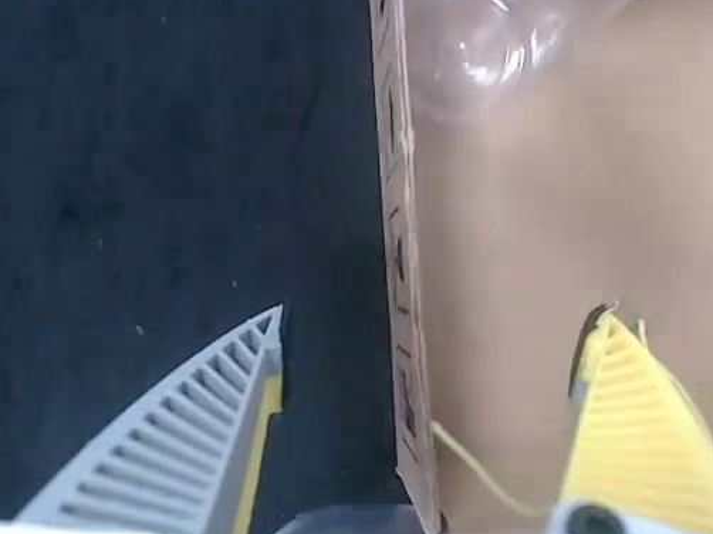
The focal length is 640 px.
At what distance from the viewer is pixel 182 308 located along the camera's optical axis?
174 millimetres

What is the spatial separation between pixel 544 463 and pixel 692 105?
113 mm

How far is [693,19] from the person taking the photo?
7.55 inches

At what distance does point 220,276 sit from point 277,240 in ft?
0.059

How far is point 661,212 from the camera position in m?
0.188

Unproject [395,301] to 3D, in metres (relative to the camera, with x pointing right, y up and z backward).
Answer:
(0.010, -0.008, -0.158)

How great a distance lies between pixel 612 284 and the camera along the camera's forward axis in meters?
0.186

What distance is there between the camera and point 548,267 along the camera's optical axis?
0.185m

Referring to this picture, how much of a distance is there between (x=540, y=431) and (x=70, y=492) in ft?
0.431

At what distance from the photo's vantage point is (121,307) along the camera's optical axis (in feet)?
0.568

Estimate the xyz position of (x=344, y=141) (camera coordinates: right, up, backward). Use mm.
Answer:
(-3, 35, -181)

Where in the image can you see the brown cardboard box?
(395,175)

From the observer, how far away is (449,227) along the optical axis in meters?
0.183

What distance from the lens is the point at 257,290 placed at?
17.6cm

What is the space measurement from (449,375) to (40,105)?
134 millimetres
